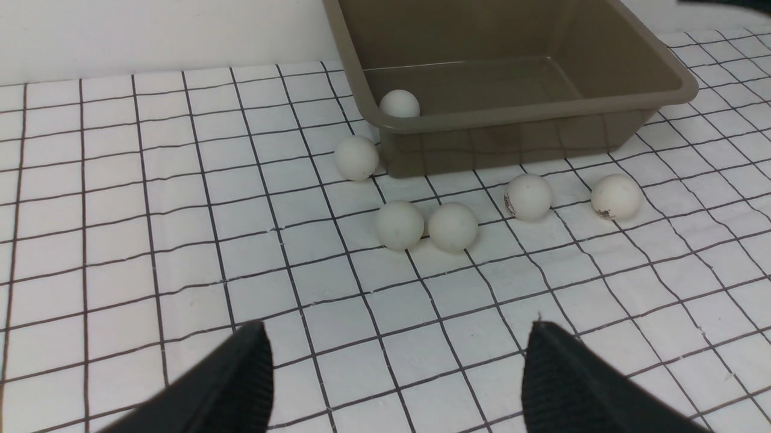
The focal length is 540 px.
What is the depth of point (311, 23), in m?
0.576
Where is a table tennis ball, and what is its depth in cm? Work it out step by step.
Location: (617, 194)
Endpoints: (591, 196), (641, 196)
Apparent span = 641 - 591 = 50 px
True span ≈ 4.3 cm
Depth = focal length × true span / apparent span = 540 × 4.3 / 50 = 46.4 cm
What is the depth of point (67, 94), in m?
0.530
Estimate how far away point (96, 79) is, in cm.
54.8
